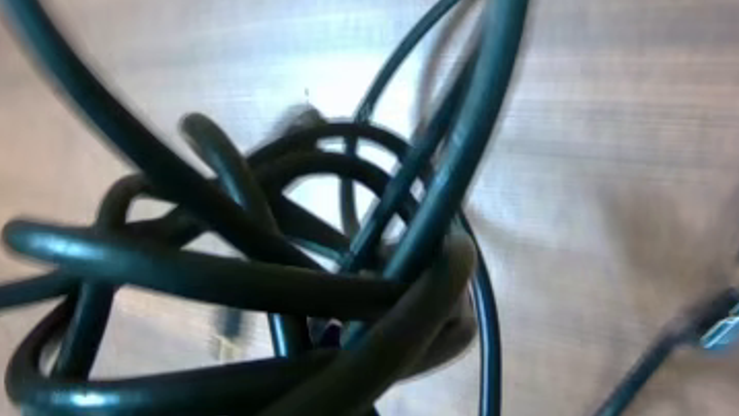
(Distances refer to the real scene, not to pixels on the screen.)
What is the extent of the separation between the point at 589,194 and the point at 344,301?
0.171 meters

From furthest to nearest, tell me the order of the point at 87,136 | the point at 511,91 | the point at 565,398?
the point at 87,136
the point at 511,91
the point at 565,398

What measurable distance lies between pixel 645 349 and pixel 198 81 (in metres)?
0.252

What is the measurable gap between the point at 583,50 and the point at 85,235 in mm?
206

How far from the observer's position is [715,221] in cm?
21.8

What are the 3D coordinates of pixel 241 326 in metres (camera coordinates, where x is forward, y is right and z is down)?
(0.321, -0.062, 0.056)

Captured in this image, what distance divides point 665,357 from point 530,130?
8.8cm

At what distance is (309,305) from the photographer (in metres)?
0.086

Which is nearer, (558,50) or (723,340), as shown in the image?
(723,340)

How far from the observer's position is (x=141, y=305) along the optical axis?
0.363m

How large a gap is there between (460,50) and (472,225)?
7.1cm

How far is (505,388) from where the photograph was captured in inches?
9.82

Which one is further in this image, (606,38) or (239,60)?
(239,60)

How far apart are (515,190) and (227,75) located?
0.559 feet

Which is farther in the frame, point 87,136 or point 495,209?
point 87,136

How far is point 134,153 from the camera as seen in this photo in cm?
9.2

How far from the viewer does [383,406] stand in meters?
0.275

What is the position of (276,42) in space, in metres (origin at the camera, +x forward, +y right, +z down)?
(0.328, -0.047, -0.083)

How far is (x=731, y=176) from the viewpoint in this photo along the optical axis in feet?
0.710

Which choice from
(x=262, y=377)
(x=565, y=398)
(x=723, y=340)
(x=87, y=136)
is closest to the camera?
(x=262, y=377)

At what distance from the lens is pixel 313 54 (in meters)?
0.314

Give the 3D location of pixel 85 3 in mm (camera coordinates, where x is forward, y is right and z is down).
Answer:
(431, -194, -139)

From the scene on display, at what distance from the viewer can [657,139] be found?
22.9 cm
